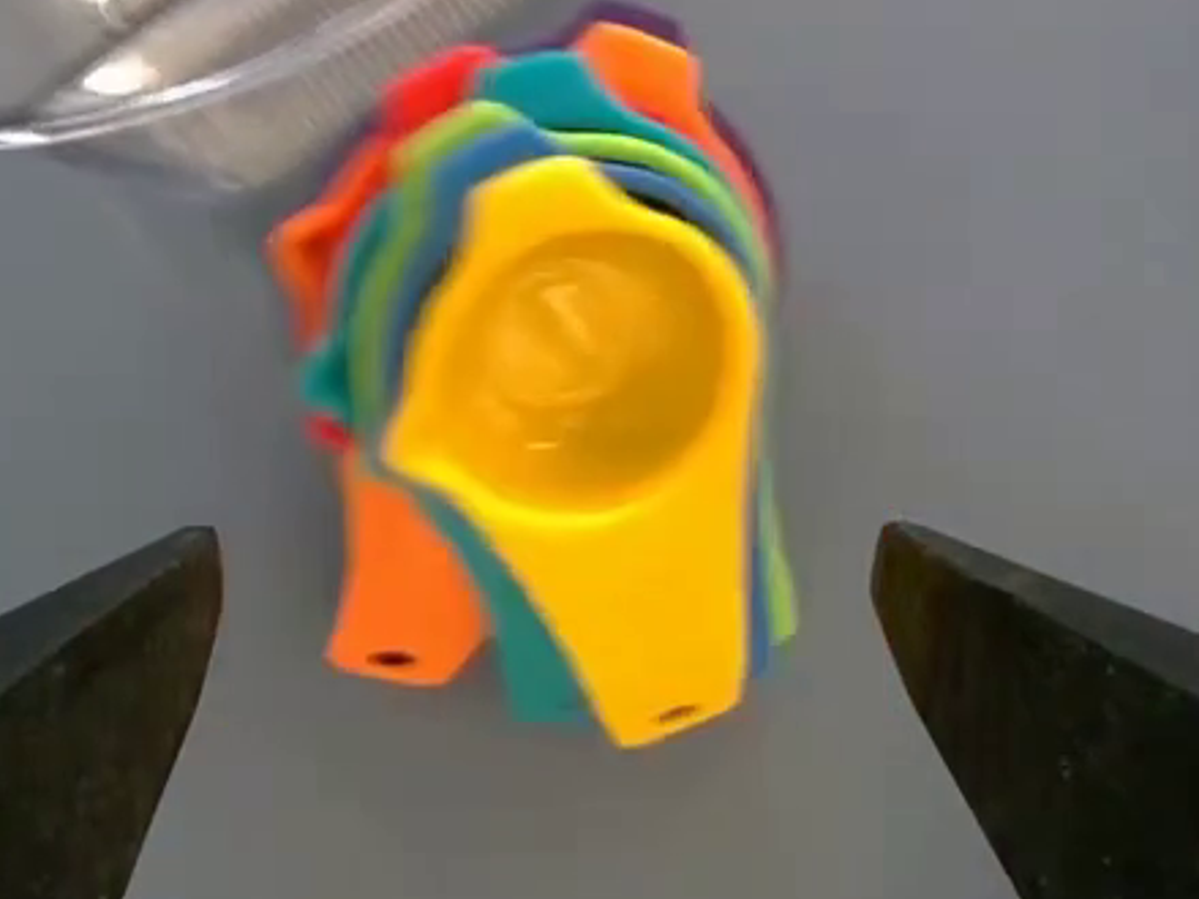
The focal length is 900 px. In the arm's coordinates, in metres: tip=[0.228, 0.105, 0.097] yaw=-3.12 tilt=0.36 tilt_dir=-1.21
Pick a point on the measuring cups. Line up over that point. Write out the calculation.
Measuring cups: pixel (557, 401)
Spot straight below the gripper: (580, 542)
Offset right in the picture ≈ -0.004 m
Offset up in the picture ≈ 0.022 m
Picture right, in the arm's axes = (cos(yaw), sin(yaw)) = (cos(-3.12), sin(-3.12)) = (-1.000, -0.022)
Picture up, in the arm's axes = (-sin(yaw), cos(yaw)) = (0.022, -1.000)
Move = offset right * picture right + offset up * picture up = -0.004 * (-1.000, -0.022) + 0.022 * (0.022, -1.000) = (0.004, -0.022) m
Goal = tip + move = (0.228, 0.105) + (0.004, -0.022) = (0.232, 0.083) m
Length of the move = sqrt(0.004^2 + (-0.022)^2) = 0.022 m
Lined up to begin with (within 0.02 m)? 0.022 >= 0.02, so no
